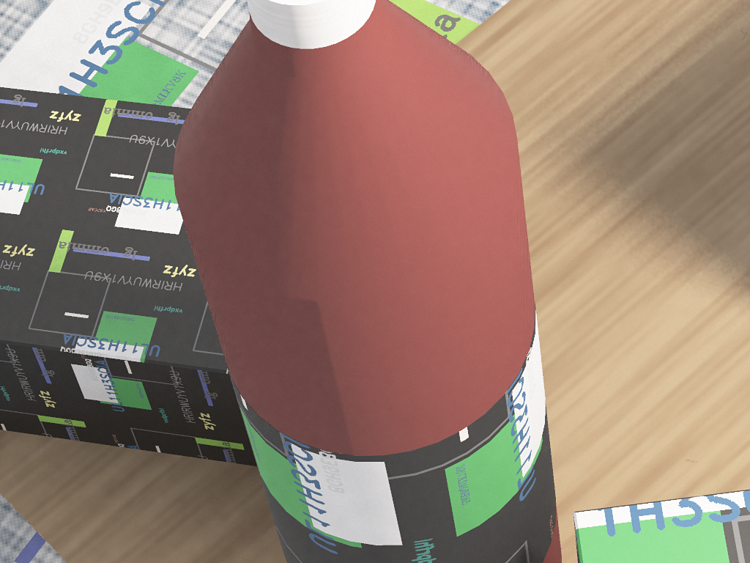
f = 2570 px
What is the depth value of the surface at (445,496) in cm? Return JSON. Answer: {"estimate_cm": 72}
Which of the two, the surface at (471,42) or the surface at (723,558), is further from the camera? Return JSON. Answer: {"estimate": "surface at (471,42)"}
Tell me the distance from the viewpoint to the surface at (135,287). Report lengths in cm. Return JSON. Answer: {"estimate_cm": 84}
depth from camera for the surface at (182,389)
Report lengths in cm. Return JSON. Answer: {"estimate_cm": 84}
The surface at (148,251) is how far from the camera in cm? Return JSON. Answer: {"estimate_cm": 85}
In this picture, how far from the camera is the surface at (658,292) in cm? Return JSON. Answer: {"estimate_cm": 89}
